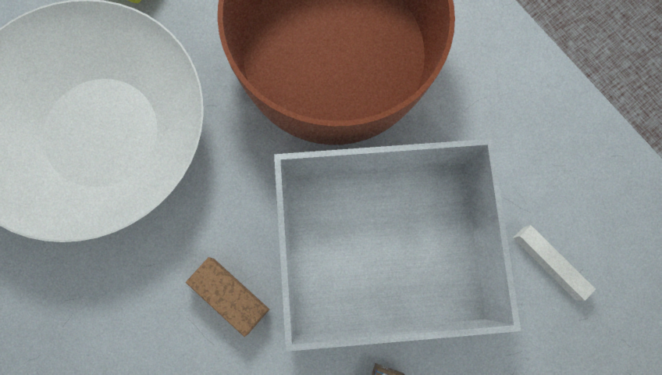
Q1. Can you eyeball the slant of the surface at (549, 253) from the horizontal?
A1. Around 0°

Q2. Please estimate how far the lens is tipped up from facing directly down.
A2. Around 11°

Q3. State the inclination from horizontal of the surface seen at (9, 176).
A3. Around 40°

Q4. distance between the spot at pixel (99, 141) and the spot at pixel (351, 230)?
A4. Around 7.8 inches

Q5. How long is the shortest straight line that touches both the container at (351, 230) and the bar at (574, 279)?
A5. Around 1.0 inches

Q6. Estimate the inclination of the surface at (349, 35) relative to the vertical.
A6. Around 90°

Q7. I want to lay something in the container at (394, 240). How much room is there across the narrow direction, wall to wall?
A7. Around 4.4 inches

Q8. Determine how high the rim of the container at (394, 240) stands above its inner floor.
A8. Around 2.1 inches

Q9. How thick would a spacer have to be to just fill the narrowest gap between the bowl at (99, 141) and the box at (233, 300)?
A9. Around 1.9 inches

